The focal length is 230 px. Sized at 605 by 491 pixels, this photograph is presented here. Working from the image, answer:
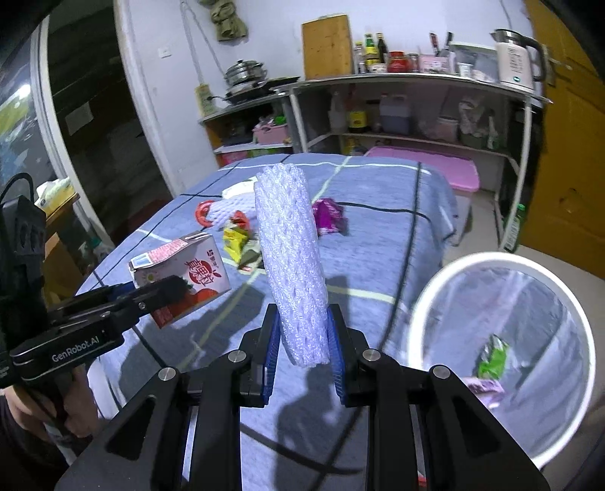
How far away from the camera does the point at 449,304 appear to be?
22.1 cm

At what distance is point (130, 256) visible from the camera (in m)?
0.378

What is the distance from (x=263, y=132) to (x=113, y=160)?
8.411ft

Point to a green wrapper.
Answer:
(492, 355)

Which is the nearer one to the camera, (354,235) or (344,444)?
(344,444)

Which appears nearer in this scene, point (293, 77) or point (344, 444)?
point (344, 444)

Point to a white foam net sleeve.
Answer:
(292, 257)

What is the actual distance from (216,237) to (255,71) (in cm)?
148.1

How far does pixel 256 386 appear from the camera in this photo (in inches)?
2.60

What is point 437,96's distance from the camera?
845 millimetres

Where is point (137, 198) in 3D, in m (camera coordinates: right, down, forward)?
(-2.179, -0.751, 2.492)

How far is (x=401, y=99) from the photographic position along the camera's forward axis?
869 millimetres

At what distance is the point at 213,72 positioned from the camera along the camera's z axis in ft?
3.782

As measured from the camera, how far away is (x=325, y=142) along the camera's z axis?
1.201m

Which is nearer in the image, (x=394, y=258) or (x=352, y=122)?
(x=394, y=258)

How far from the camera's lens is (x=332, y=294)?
225mm

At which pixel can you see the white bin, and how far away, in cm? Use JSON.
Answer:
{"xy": [424, 303], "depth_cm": 18.9}

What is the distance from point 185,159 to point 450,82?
1.487 metres

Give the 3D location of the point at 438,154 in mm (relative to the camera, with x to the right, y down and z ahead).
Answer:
(663, -483, 907)

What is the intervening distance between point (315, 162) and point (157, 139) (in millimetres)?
1210
